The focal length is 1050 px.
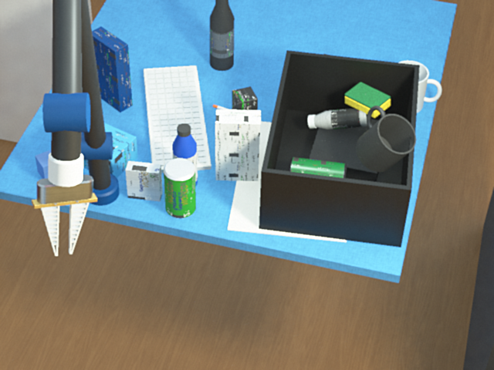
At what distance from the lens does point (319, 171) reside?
2.248 m

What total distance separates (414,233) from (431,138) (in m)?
0.466

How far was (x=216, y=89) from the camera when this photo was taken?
2541 mm

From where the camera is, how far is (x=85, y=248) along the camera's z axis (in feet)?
10.696

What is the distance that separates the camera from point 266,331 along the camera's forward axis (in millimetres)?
3049

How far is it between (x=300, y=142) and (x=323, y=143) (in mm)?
72

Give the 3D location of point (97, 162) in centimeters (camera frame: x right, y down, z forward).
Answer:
(-31.0, -4.7, 218.2)

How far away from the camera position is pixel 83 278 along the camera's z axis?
124.98 inches

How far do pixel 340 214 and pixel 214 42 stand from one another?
2.047 feet

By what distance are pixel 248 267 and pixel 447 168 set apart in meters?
0.808

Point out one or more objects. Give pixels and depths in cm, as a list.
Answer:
- sponge [367, 99]: 231.6 cm
- bottle [338, 119]: 234.5 cm

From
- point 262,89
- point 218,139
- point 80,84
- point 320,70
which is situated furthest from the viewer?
point 262,89

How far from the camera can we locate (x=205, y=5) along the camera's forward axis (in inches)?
109.60

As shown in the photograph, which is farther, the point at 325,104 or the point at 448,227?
the point at 448,227

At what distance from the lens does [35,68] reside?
10.911ft

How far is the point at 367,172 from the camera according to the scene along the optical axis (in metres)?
2.292

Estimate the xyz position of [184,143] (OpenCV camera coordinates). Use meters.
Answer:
(-0.132, -0.087, 2.207)

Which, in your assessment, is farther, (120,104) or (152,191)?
(120,104)
